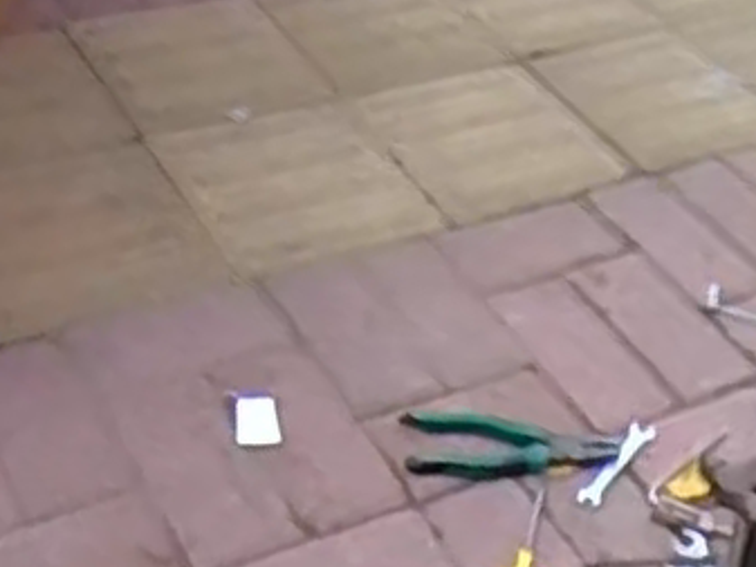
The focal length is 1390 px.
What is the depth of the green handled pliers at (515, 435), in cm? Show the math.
Opposite edges: (419, 431), (621, 436)
Physical span parallel to the image plane ≈ 17.6 cm
Span in pixels = √((621 − 419)² + (436 − 431)²) = 202 px
Distance from the camera = focal length × physical span ÷ span in pixels = 1390 × 17.6 ÷ 202 = 121.1 cm
